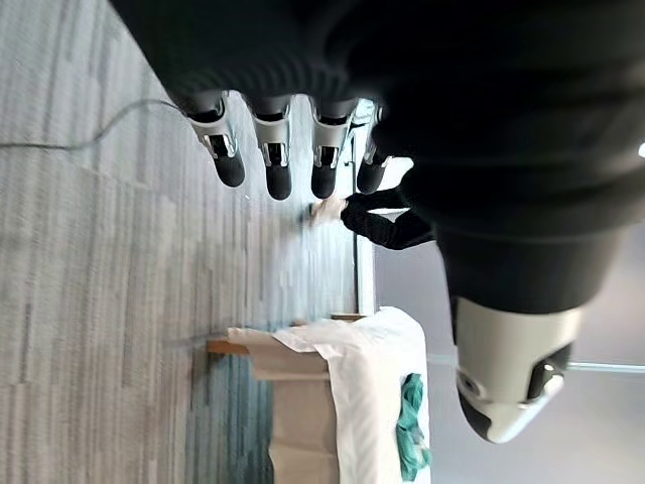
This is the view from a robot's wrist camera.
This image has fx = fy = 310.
Point (346, 255) and point (162, 456): which one is nearer to the camera?
point (162, 456)
Estimate the camera's range to point (116, 309). (in inches)
28.4in
Depth to point (239, 460), please. (in inches)
41.1in
Find the distance between point (35, 365) and the camera. (in inches)
22.9in
